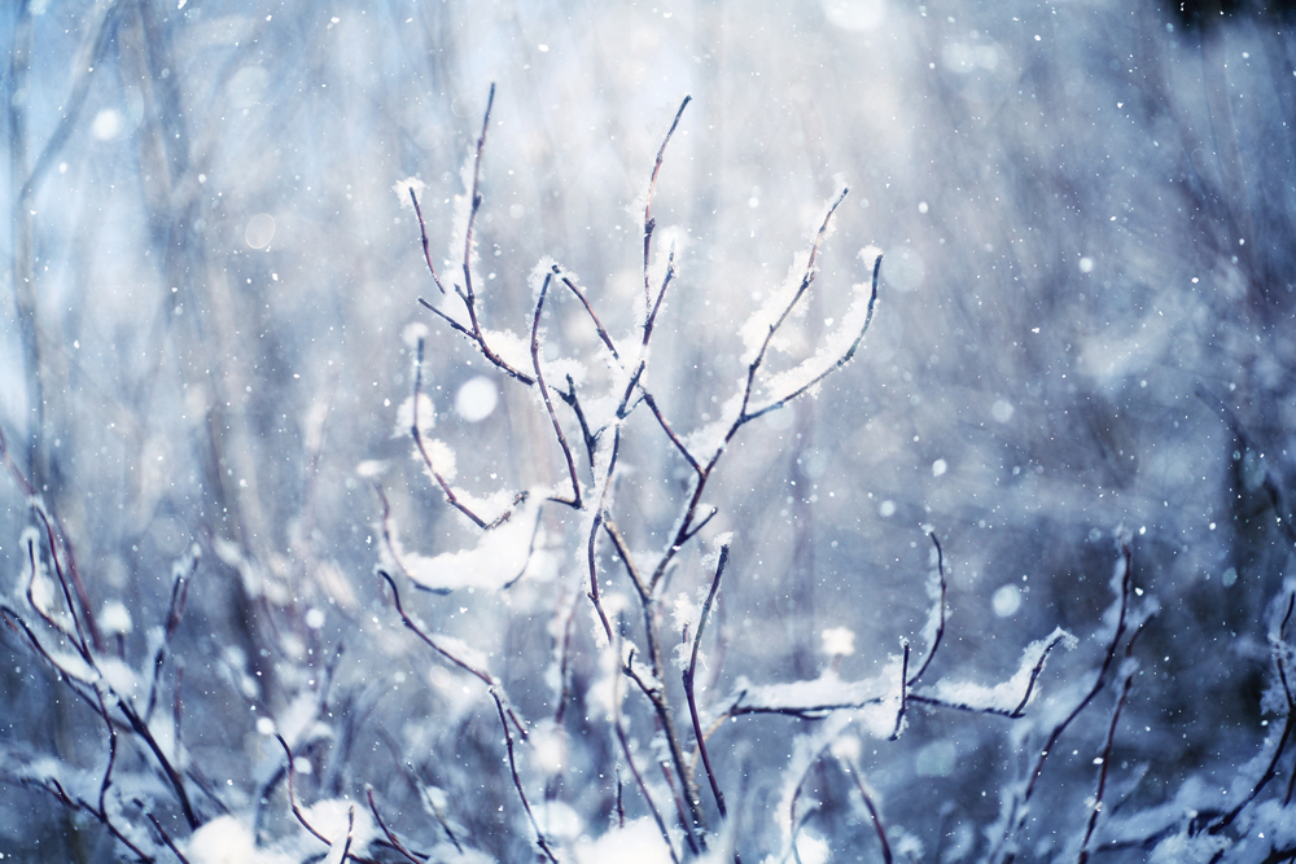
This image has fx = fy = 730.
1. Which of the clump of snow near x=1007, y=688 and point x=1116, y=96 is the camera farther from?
Point x=1116, y=96
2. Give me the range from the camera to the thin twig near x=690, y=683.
Roughly 28.1 centimetres
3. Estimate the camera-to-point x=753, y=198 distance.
Roughly 37.1 centimetres
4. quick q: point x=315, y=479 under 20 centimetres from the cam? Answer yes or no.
No
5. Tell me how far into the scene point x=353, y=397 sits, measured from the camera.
Roughly 39.0 centimetres
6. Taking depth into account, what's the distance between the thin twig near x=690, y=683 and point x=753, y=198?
Roughly 23.7 centimetres
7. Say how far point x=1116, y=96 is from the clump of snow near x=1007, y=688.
Roughly 31.5 centimetres
